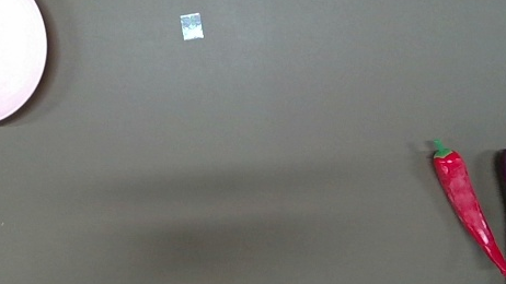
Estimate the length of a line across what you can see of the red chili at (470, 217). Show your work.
True size ≈ 16.2 cm
Endpoints: (438, 141), (488, 258)
Size in the image = √((488 − 438)² + (258 − 141)²) = 127 px
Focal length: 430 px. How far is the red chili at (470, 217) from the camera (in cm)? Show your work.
Distance = focal length × true size ÷ size in the image = 430 × 16.2 ÷ 127 = 54.9 cm
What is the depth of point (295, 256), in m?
0.55
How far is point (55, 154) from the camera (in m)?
0.54
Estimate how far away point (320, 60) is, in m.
0.52
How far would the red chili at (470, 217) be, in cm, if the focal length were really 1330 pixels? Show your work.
Distance = focal length × true size ÷ size in the image = 1330 × 16.2 ÷ 127 = 169.7 cm
